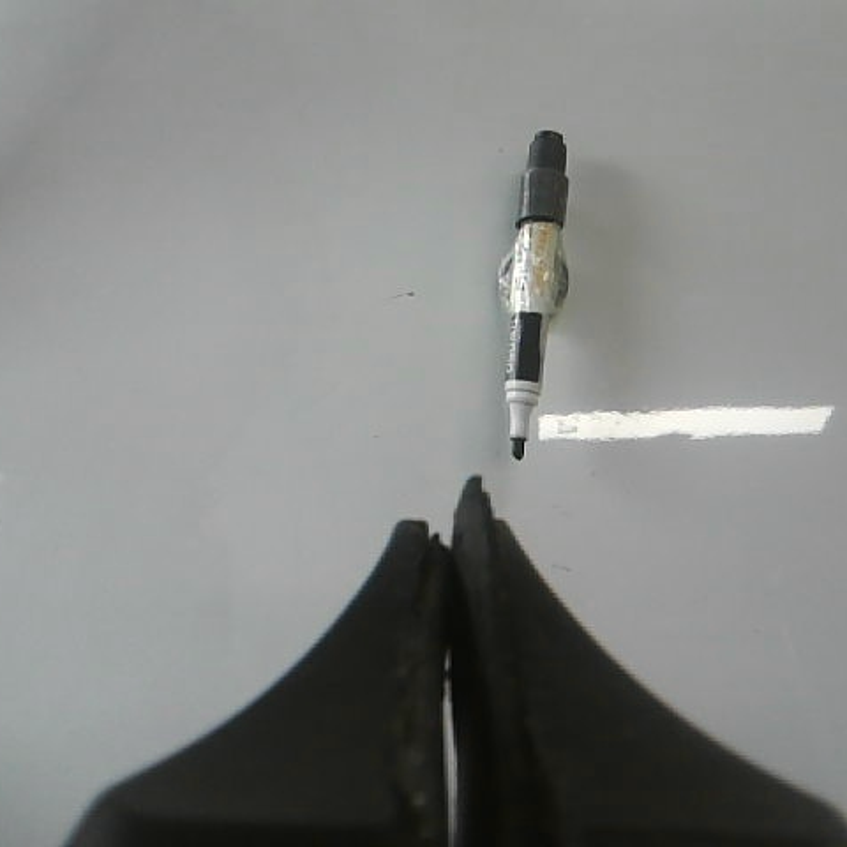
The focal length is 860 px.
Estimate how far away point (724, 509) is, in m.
0.355
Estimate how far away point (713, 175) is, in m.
0.375
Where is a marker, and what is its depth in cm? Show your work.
Location: (532, 309)
Edges: (531, 140), (535, 406)
Size in the image = sqrt((535 - 531)^2 + (406 - 140)^2) = 266 px
Actual size ≈ 11.3 cm
Distance = focal length * actual size / size in the image = 860 * 11.3 / 266 = 36.5 cm
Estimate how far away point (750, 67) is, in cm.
38.1
